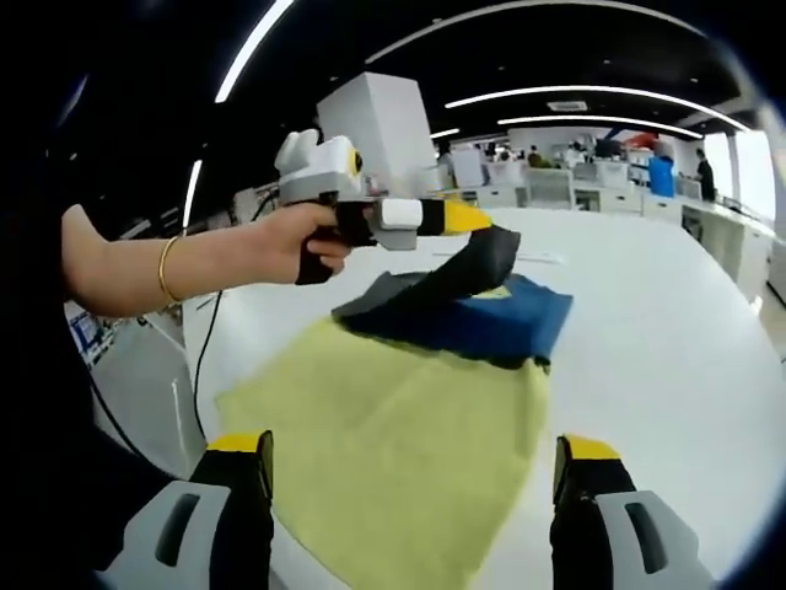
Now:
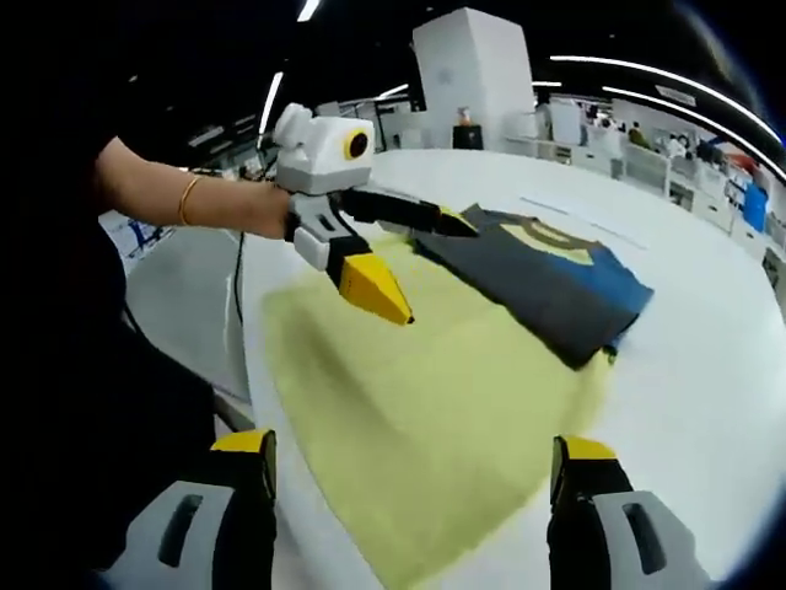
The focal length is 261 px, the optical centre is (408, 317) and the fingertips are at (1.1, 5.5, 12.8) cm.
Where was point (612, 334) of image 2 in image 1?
[542, 348]
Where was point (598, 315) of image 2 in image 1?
[526, 336]
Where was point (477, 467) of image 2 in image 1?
[452, 498]
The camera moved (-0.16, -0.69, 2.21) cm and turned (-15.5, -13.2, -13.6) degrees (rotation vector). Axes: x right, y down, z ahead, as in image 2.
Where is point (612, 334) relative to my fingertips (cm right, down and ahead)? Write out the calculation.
Match in image 1: (542, 348)
Lens distortion: too large to triangulate
Estimated depth ≈ 17.5 cm
Right of the camera ≈ 17.6 cm
Down from the camera ≈ 1.5 cm
Offset = (right, down, depth) - fingertips = (17.6, 1.5, 17.5) - (1.1, 5.5, 12.8) = (16.5, -4.0, 4.7) cm
Would the fingertips close on that exact spot? no
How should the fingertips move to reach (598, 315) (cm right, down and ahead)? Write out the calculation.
Match in image 1: (526, 336)
Lens distortion: too large to triangulate
Estimated depth ≈ 20.2 cm
Right of the camera ≈ 18.3 cm
Down from the camera ≈ -0.2 cm
Offset = (right, down, depth) - fingertips = (18.3, -0.2, 20.2) - (1.1, 5.5, 12.8) = (17.2, -5.7, 7.4) cm
Would the fingertips close on that exact spot? no
